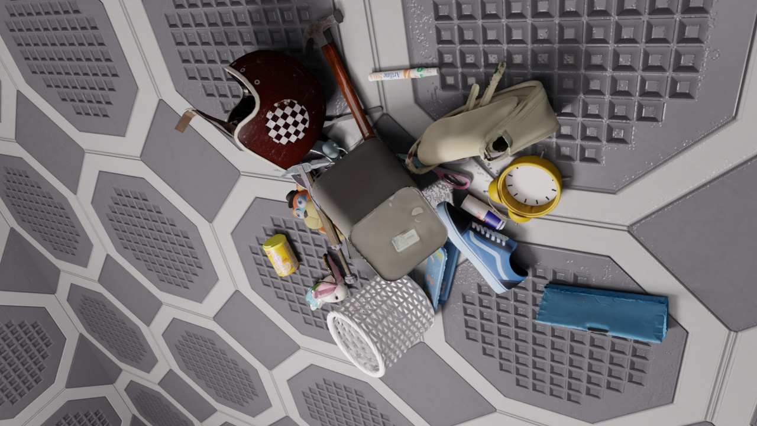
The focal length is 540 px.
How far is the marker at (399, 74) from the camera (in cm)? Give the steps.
Opposite edges: (368, 78), (439, 70)
Real span parallel to the image plane ~ 13.4 cm
Span in the image = sqrt((439 - 368)**2 + (78 - 70)**2) = 71 px
Distance from the camera = focal length * real span / span in the image = 540 * 13.4 / 71 = 101.9 cm
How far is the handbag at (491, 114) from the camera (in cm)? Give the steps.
Opposite edges: (404, 162), (546, 90)
Real span parallel to the image plane ~ 26.9 cm
Span in the image = sqrt((546 - 404)**2 + (162 - 90)**2) = 159 px
Distance from the camera = focal length * real span / span in the image = 540 * 26.9 / 159 = 91.4 cm
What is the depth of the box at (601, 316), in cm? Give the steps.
Opposite edges: (539, 304), (668, 320)
Real span parallel to the image plane ~ 25.6 cm
Span in the image = sqrt((668 - 539)**2 + (320 - 304)**2) = 130 px
Distance from the camera = focal length * real span / span in the image = 540 * 25.6 / 130 = 106.3 cm
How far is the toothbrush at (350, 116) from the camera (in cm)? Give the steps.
Opposite edges: (323, 124), (385, 110)
Real span parallel to the image plane ~ 13.3 cm
Span in the image = sqrt((385 - 323)**2 + (124 - 110)**2) = 64 px
Distance from the camera = focal length * real span / span in the image = 540 * 13.3 / 64 = 112.2 cm
